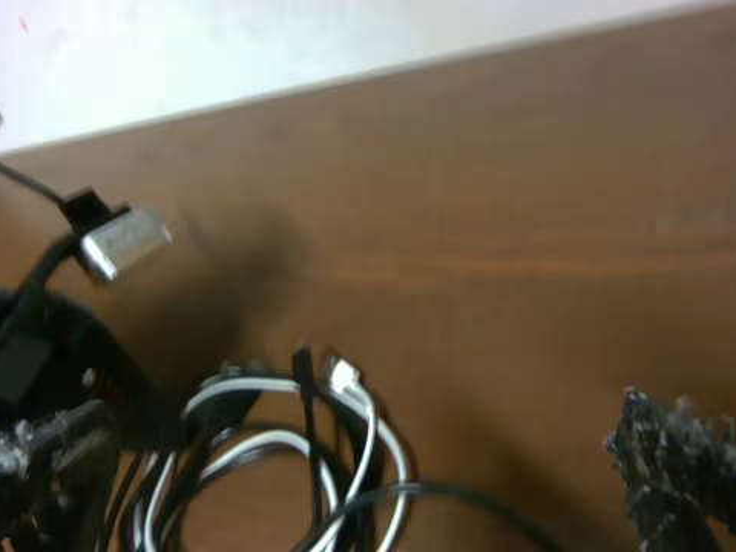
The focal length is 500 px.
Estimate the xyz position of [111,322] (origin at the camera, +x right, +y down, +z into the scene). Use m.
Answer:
(-0.199, 0.036, 0.380)

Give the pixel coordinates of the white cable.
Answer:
(371,437)

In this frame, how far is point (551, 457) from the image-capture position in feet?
0.689

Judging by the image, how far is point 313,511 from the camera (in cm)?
22.4

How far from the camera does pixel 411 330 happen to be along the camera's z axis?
0.926ft

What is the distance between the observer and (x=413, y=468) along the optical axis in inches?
8.86

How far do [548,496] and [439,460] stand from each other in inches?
1.85

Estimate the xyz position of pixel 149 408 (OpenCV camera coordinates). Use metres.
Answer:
(-0.115, 0.070, 0.258)

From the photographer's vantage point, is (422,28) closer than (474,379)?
No

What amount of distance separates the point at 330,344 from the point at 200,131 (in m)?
0.431

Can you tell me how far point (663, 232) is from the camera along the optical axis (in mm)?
276

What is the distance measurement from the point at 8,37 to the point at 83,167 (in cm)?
21.7

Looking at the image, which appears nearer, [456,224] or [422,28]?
[456,224]

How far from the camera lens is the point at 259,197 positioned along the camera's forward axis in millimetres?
447

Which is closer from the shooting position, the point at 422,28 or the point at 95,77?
the point at 422,28

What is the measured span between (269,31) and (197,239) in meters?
0.286

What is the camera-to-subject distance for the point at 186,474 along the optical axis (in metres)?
0.260

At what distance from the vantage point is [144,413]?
0.257 m
